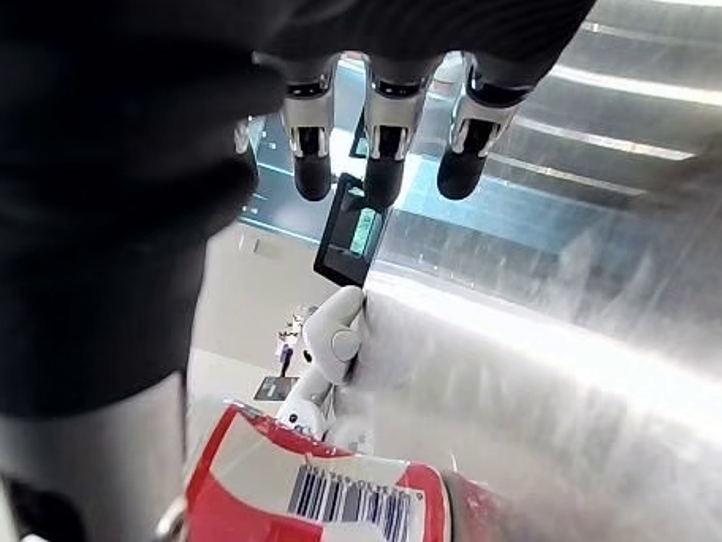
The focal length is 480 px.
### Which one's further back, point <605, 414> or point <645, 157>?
point <645, 157>

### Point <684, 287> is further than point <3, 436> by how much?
about 64 mm

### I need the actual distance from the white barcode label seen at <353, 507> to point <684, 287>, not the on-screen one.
about 120 mm

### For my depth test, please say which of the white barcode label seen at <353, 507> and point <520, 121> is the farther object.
point <520, 121>

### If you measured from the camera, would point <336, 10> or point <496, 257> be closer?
point <336, 10>

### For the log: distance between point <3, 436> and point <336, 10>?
about 72 mm

